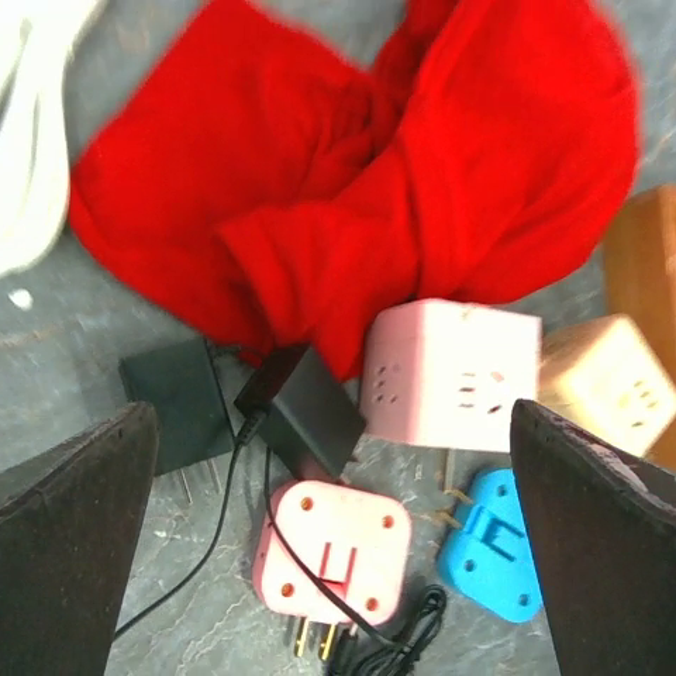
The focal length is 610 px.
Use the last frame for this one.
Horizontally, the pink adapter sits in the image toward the right.
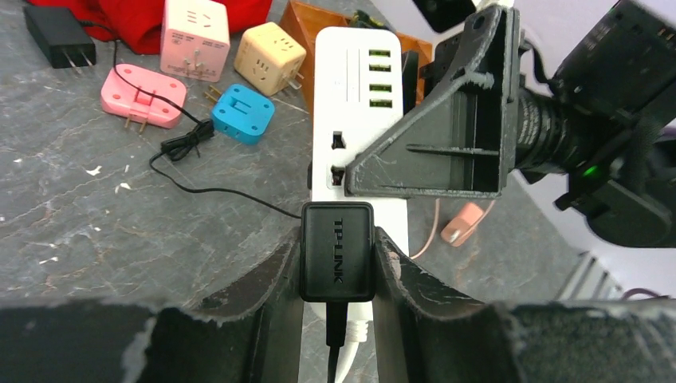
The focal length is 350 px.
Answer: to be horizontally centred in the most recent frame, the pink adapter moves right.
